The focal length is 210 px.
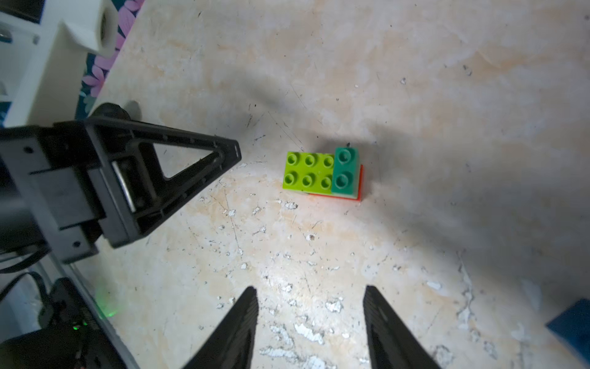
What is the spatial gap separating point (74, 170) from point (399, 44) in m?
0.267

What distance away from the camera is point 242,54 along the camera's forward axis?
28.4 centimetres

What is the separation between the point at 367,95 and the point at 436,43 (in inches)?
3.05

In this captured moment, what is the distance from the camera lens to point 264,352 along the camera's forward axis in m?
0.207

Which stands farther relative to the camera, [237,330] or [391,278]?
[391,278]

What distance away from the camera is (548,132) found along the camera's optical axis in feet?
0.536

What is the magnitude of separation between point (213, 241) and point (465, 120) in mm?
286

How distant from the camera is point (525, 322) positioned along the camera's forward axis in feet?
0.494

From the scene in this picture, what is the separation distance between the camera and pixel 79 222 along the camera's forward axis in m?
0.097

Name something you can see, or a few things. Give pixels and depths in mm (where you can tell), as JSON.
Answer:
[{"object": "lime-green brick", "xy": [306, 173], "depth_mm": 166}, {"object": "loose blue brick", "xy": [572, 326]}, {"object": "small dark-green brick", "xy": [344, 170], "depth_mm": 144}]

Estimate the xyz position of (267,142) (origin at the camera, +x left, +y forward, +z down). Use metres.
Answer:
(0.043, 0.247, -0.041)

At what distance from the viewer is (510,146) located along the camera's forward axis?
17.0cm

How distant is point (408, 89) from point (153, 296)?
1.236 feet

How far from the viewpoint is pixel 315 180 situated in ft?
0.537

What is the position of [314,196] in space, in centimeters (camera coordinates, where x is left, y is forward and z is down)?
(-1.1, 21.7, 1.6)

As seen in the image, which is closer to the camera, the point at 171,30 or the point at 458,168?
the point at 458,168

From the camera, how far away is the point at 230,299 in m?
0.229

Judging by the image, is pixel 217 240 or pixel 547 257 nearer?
pixel 547 257
